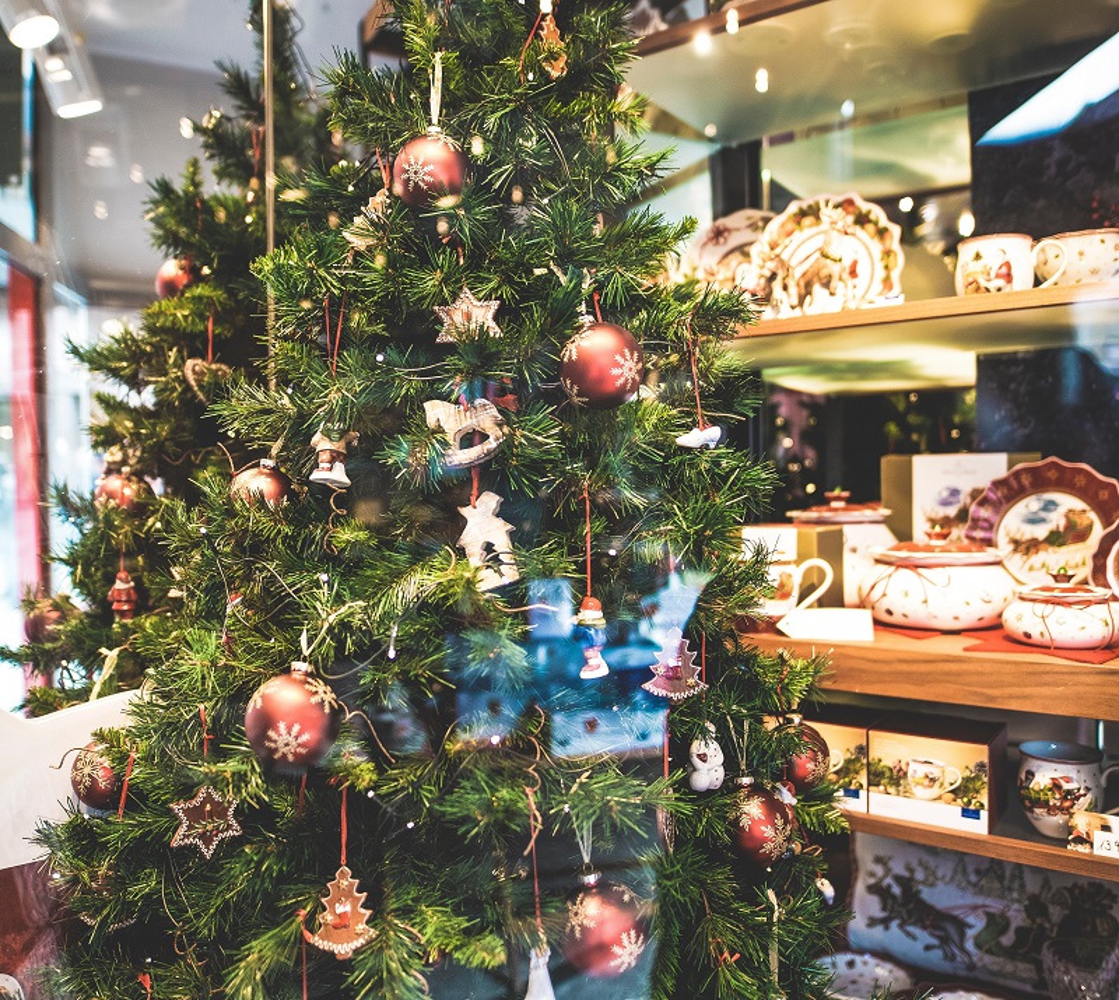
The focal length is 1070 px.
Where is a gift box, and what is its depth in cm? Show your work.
Position in the image: (939, 488)
Endpoints: (888, 508), (1037, 452)
Size in pixels = sqrt((1037 - 888)^2 + (508 - 452)^2) = 159 px
Real size ≈ 22.6 cm
Depth = focal length * real size / size in pixels = 1070 * 22.6 / 159 = 152.1 cm
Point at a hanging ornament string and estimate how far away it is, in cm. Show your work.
Position in the image: (532, 851)
Endpoints: (529, 785), (542, 947)
Size in pixels = sqrt((542 - 529)^2 + (947 - 785)^2) = 163 px
Real size ≈ 14.4 cm
Depth = focal length * real size / size in pixels = 1070 * 14.4 / 163 = 94.5 cm
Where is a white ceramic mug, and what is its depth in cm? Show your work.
Position in the image: (1005, 263)
Endpoints: (956, 270), (1066, 255)
Size in pixels = sqrt((1066 - 956)^2 + (270 - 255)^2) = 111 px
Real size ≈ 13.7 cm
Depth = focal length * real size / size in pixels = 1070 * 13.7 / 111 = 132.1 cm
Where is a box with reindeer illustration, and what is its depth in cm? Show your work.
Position in the image: (937, 771)
Endpoints: (867, 757), (1005, 785)
Size in pixels = sqrt((1005 - 867)^2 + (785 - 757)^2) = 141 px
Real size ≈ 17.5 cm
Depth = focal length * real size / size in pixels = 1070 * 17.5 / 141 = 132.8 cm
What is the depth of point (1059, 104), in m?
1.47
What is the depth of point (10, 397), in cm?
150.1
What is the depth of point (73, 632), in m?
1.37
